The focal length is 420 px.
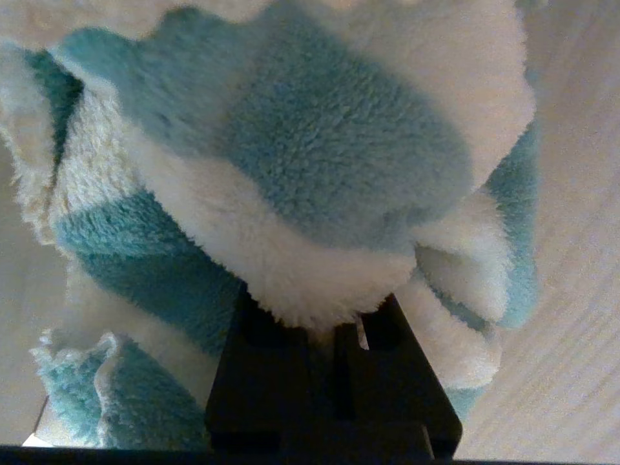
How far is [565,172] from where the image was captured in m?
0.184

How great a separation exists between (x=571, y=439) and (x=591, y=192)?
0.124 meters

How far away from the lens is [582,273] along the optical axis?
0.196 metres

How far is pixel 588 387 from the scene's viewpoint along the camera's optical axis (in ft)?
0.693

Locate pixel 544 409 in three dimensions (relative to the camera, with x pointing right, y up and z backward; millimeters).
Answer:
(113, -86, -214)

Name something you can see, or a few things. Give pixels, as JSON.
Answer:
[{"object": "cloth", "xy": [268, 167]}]

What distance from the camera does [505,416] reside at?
21.4cm

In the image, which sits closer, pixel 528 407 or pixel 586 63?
pixel 586 63

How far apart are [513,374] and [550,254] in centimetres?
6.1

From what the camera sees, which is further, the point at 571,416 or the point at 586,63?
the point at 571,416

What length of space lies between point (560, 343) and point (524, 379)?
0.93 inches

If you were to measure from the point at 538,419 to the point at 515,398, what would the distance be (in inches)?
0.68

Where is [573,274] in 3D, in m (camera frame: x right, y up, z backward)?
(0.116, -0.019, -0.196)

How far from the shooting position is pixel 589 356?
0.680 feet

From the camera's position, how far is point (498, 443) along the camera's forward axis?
21.9 cm

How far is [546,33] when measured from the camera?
0.168 metres

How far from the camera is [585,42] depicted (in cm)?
17.0
